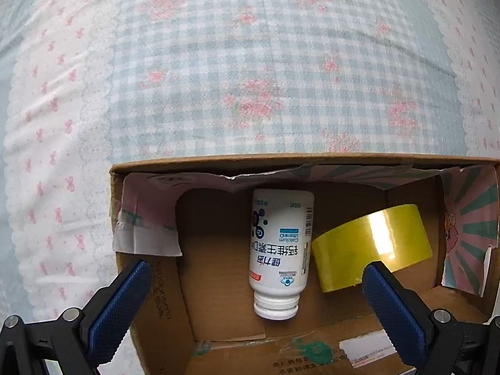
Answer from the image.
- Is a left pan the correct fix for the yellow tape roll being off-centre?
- no
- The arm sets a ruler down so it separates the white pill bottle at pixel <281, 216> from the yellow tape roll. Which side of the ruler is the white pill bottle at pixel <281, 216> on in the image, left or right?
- left
